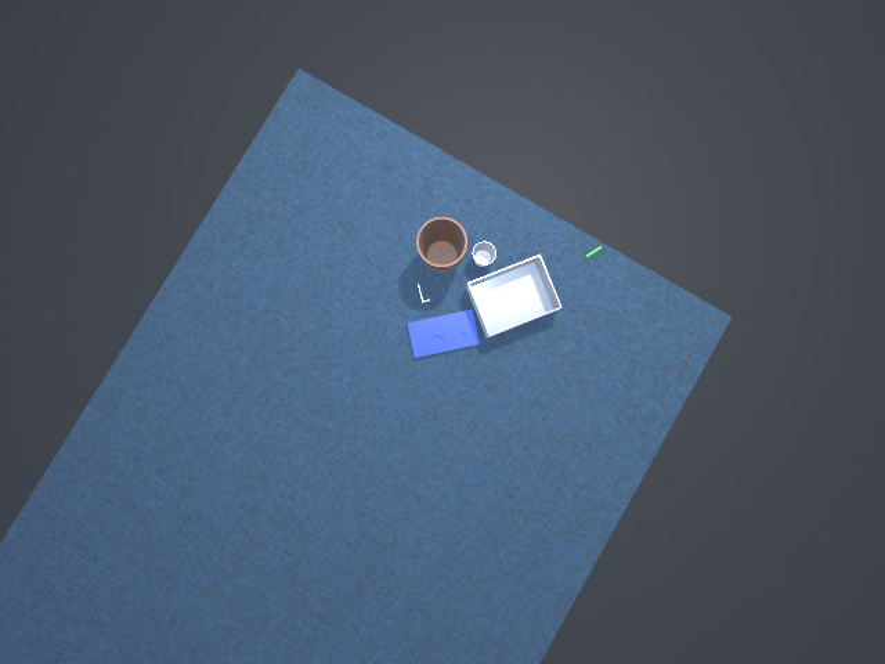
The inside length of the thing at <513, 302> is 15.6 centimetres.
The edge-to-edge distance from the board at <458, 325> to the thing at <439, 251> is 8.8 centimetres.
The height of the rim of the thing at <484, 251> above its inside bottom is 4.9 centimetres.
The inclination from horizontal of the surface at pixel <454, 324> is 1°.
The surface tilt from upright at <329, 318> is 90°.
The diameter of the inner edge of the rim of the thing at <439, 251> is 9.0 centimetres.
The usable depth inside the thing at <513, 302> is 6.2 centimetres.
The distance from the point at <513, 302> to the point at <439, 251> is 19.7 centimetres.
